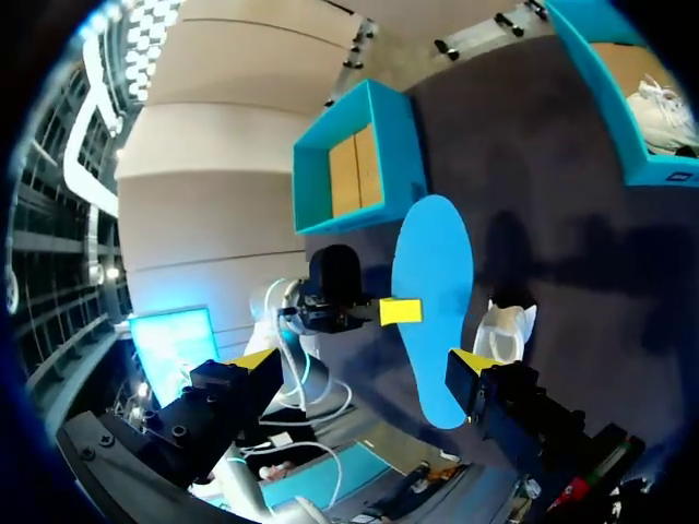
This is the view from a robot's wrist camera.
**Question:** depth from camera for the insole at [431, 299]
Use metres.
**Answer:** 0.21 metres.

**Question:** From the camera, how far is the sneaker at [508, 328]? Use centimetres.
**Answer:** 27 centimetres.

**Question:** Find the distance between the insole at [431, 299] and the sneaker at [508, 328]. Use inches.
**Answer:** 6 inches.

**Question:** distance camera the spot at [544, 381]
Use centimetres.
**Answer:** 30 centimetres.

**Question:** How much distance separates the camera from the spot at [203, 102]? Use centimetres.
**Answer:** 114 centimetres.

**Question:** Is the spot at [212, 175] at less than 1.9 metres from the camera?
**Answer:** Yes.

